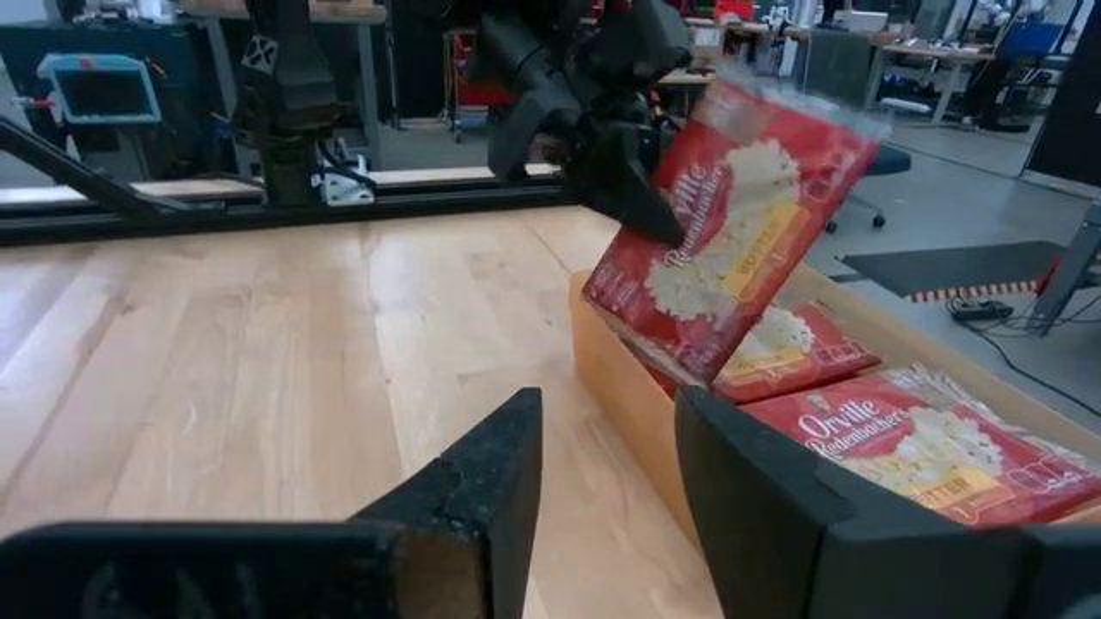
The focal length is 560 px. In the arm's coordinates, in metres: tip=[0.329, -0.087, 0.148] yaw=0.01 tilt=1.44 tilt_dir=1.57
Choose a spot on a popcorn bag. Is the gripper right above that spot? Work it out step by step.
Popcorn bag: pixel (682, 306)
Spot straight below the gripper: below the image
Error right in the image ≈ 0.065 m
Error up in the image ≈ 0.190 m
Image right, in the arm's axes = (cos(yaw), sin(yaw)) = (cos(0.01), sin(0.01)) = (1.000, 0.010)
Image up, in the arm's axes = (-sin(yaw), cos(yaw)) = (-0.010, 1.000)
Move = error right × image right + error up × image up = 0.065 × (1.000, 0.010) + 0.190 × (-0.010, 1.000) = (0.063, 0.191) m
Goal = tip + move = (0.329, -0.087) + (0.063, 0.191) = (0.392, 0.104) m
Length of the move = √(0.063² + 0.191²) = 0.201 m
Lined up (within 0.02 m)? 0.201 ≥ 0.02, so no
